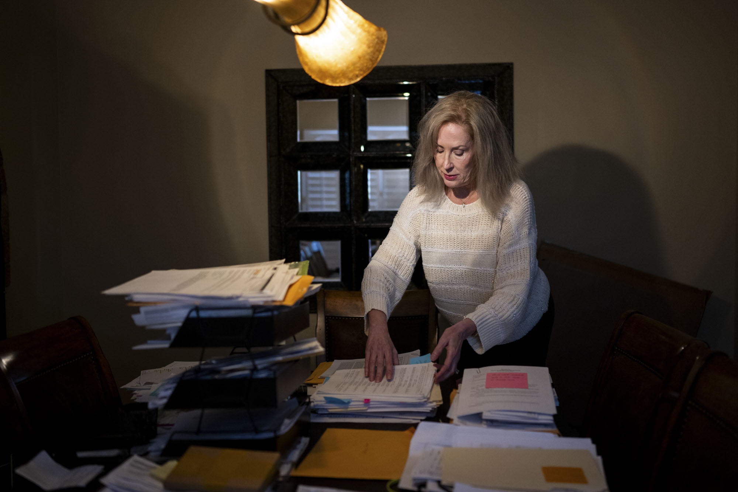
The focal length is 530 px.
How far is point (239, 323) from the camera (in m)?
0.88
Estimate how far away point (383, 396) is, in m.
1.12
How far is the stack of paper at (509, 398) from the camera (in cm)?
105.1
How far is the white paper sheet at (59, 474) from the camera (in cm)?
85.2
